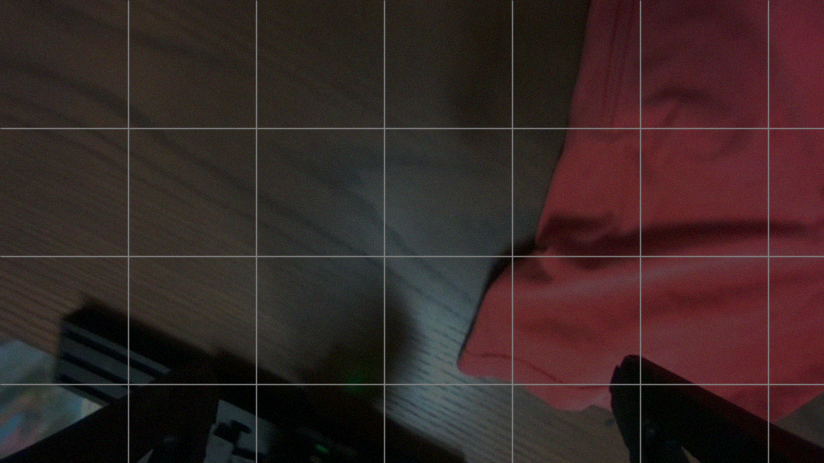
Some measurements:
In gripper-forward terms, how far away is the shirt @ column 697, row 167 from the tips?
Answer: 133 mm
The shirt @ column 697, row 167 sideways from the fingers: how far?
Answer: right by 143 mm
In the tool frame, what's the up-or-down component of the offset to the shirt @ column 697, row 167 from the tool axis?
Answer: up by 9 mm
